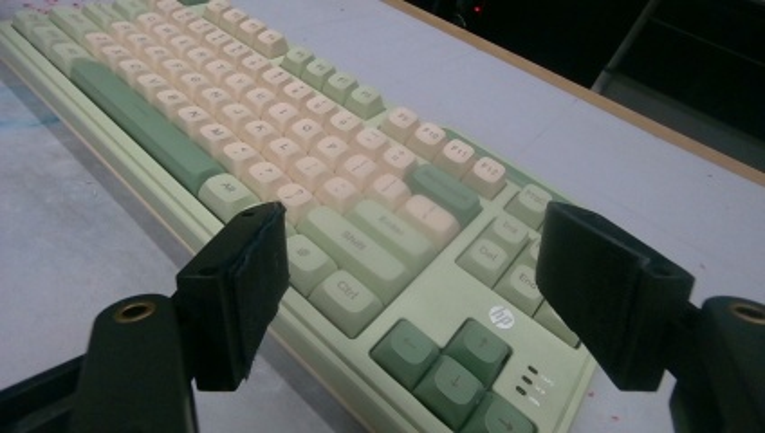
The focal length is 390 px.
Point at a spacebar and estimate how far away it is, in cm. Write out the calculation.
Position in the image: (166, 143)
Edge pixels: (131, 136), (155, 109)
Size in the image = √((155 - 131)² + (136 - 109)²) = 36 px
Real size ≈ 1.8 cm
Distance from the camera = focal length × real size / size in the image = 390 × 1.8 / 36 = 19.5 cm
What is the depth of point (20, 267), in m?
0.154
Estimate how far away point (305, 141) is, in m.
0.201
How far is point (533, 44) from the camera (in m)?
1.640
